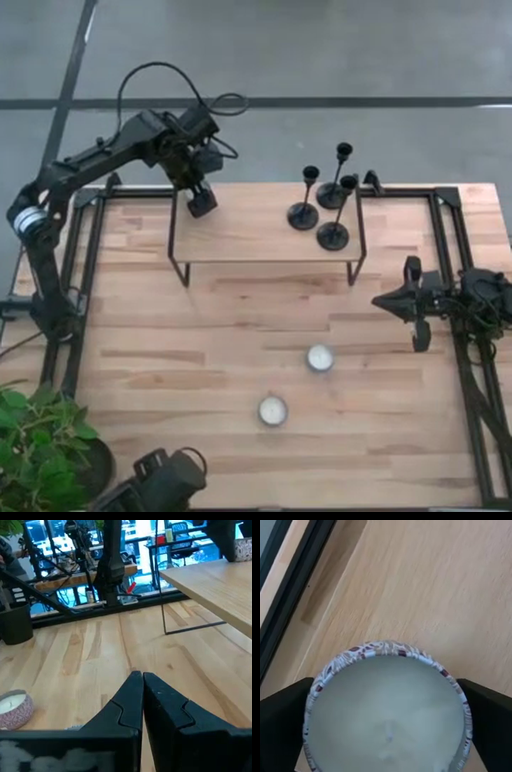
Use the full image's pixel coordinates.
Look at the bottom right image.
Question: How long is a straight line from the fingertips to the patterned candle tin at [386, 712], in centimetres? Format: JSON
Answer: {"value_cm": 3.1}

